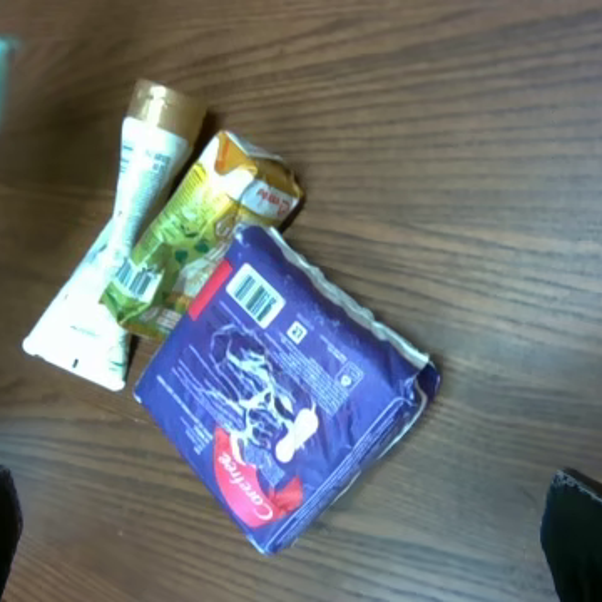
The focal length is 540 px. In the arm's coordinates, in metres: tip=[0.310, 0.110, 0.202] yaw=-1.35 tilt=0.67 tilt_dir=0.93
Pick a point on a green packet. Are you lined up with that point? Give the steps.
Green packet: at (239, 189)
Going straight down, the gripper lands at: (465, 389)
Gap right in the picture ~ -0.109 m
Gap up in the picture ~ 0.107 m
Picture right, in the arm's axes = (cos(yaw), sin(yaw)) = (cos(-1.35), sin(-1.35)) = (0.219, -0.976)
Picture up, in the arm's axes = (-sin(yaw), cos(yaw)) = (0.976, 0.219)
Move = gap right * picture right + gap up * picture up = -0.109 * (0.219, -0.976) + 0.107 * (0.976, 0.219) = (0.081, 0.130) m
Goal = tip + move = (0.310, 0.110) + (0.081, 0.130) = (0.391, 0.240) m
Length of the move = sqrt(0.081**2 + 0.130**2) = 0.153 m
Lined up (within 0.02 m)? 0.153 >= 0.02, so no
